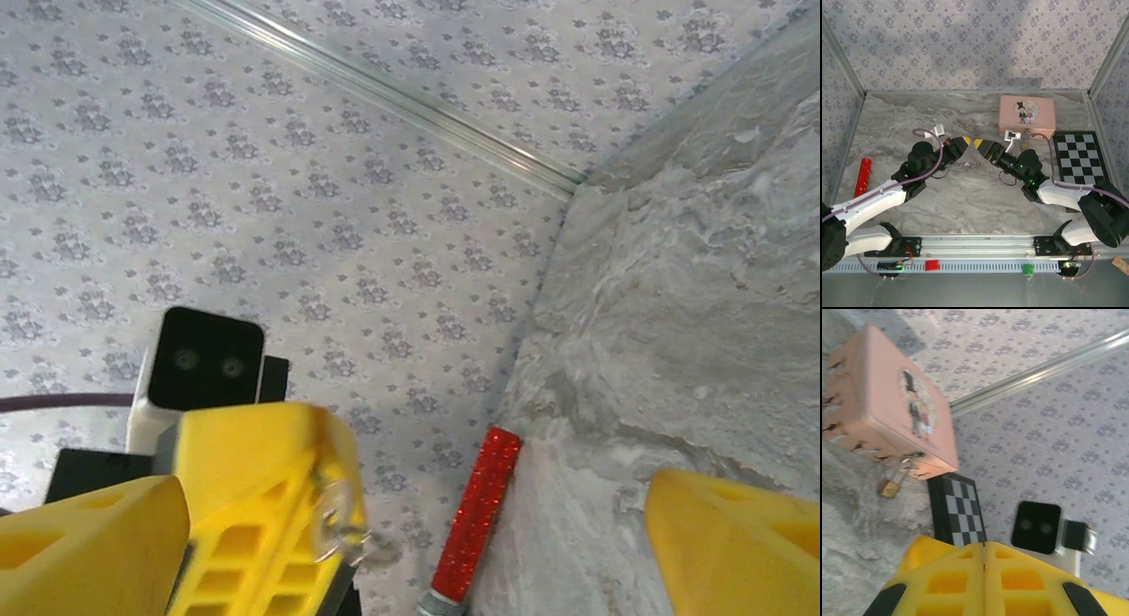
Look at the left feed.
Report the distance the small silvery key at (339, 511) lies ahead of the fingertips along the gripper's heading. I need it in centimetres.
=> roughly 1.9 centimeters
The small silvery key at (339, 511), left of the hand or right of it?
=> left
